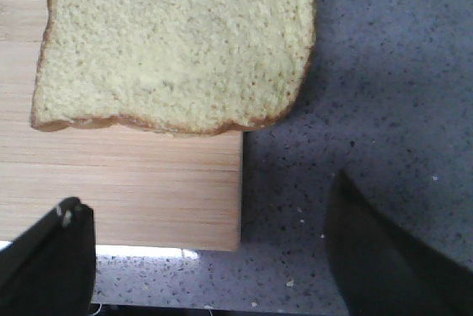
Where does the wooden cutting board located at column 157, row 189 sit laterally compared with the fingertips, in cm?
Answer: 2.6 cm to the left
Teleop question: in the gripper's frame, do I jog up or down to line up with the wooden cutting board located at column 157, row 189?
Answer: Down
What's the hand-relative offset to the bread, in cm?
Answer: 1.4 cm to the left; 3.3 cm up; 12.0 cm forward
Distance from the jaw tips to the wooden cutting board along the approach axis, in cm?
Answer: Around 9.6 cm
